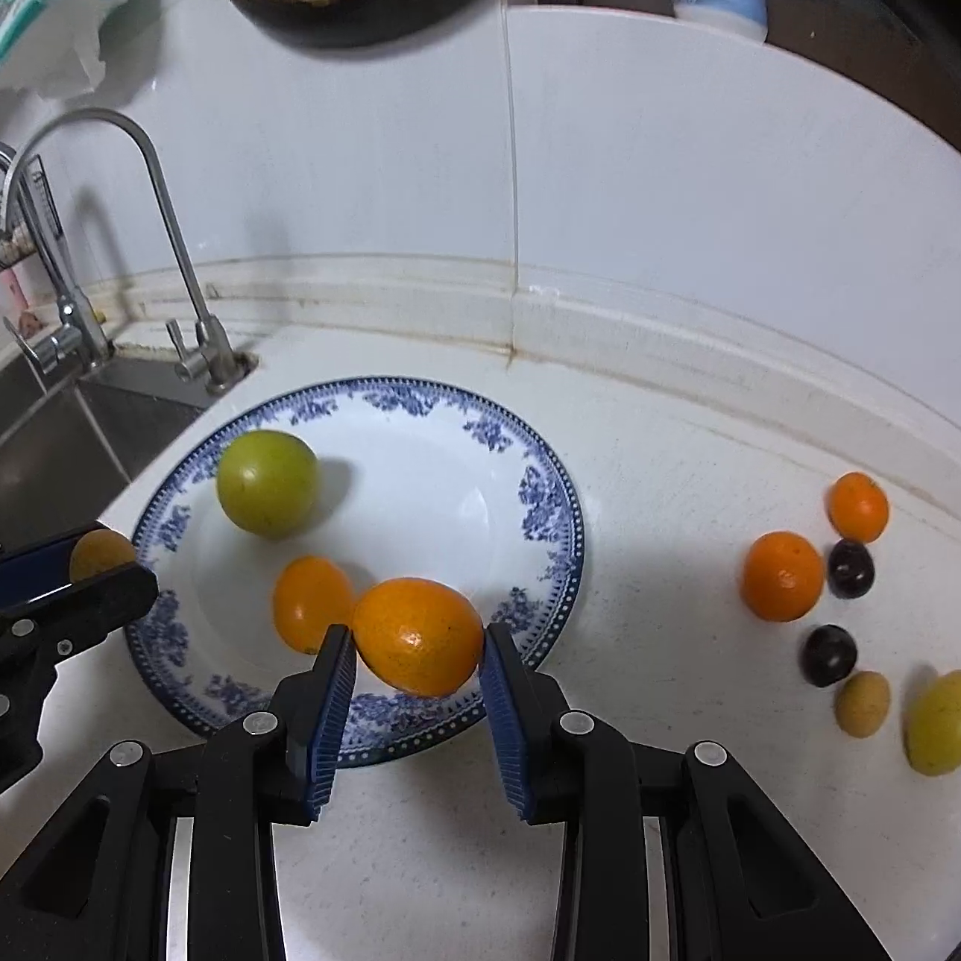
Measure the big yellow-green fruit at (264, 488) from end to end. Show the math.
Actual size ≈ 4.6 cm
Opposite edges: (254, 533), (279, 431)
Size in the image = √((279 - 254)² + (533 - 431)²) = 105 px
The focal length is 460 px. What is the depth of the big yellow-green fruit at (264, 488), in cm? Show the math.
Distance from the camera = focal length · actual size / size in the image = 460 · 4.6 / 105 = 20.2 cm
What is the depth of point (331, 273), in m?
0.335
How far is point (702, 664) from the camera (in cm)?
15.2
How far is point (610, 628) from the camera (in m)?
0.169
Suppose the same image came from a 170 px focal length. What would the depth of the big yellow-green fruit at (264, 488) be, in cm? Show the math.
Distance from the camera = focal length · actual size / size in the image = 170 · 4.6 / 105 = 7.4 cm
